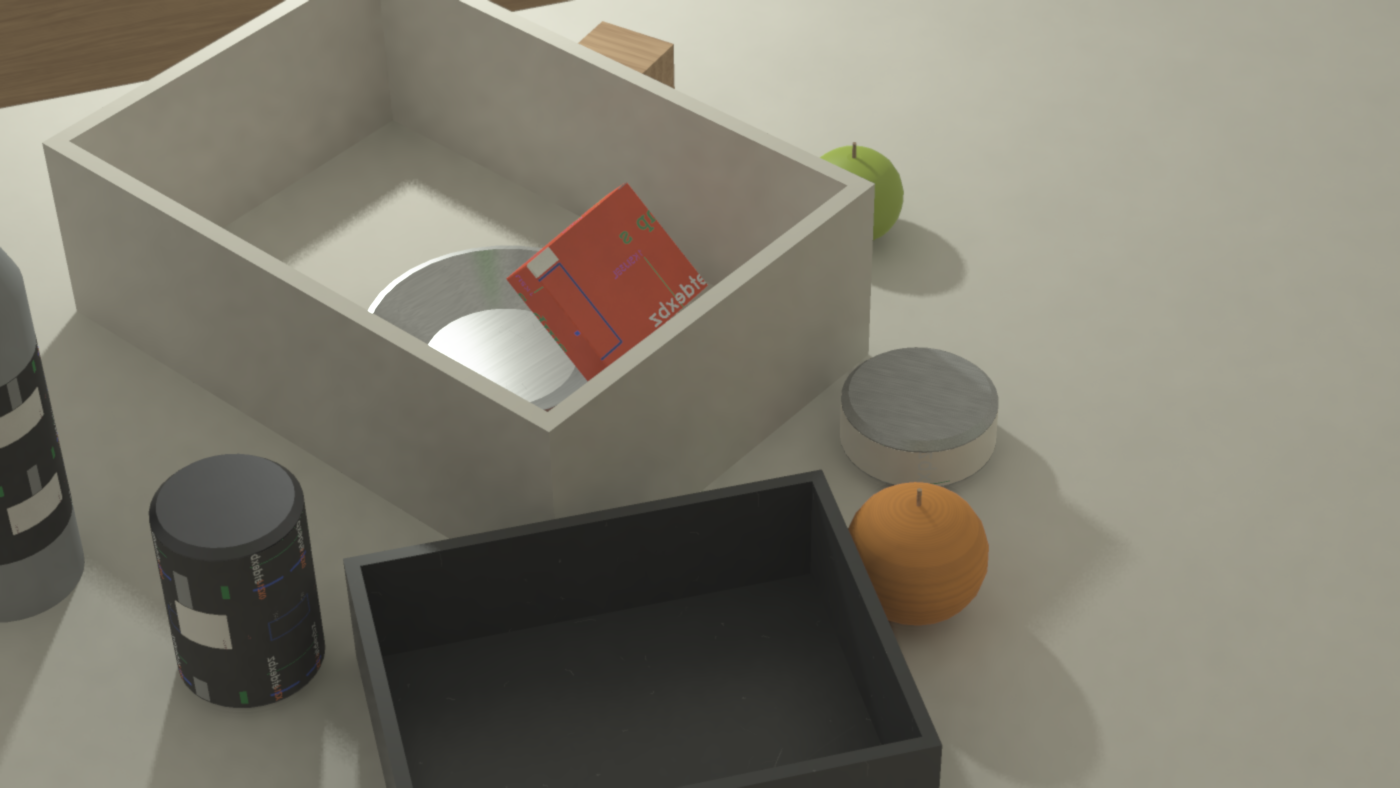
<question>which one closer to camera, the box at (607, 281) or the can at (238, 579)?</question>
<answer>The can.</answer>
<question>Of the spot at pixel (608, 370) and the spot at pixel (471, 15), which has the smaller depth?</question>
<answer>The spot at pixel (608, 370).</answer>
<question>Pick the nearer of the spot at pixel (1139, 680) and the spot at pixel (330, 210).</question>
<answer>The spot at pixel (1139, 680).</answer>
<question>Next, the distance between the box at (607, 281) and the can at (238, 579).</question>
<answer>Approx. 0.30 metres.</answer>
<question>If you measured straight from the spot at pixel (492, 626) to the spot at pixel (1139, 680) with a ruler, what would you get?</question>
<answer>Approx. 0.33 metres.</answer>
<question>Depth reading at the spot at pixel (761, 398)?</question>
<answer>Approx. 1.49 metres.</answer>
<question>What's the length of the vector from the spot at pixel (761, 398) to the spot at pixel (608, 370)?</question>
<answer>Approx. 0.14 metres.</answer>
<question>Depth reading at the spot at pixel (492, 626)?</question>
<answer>Approx. 1.39 metres.</answer>
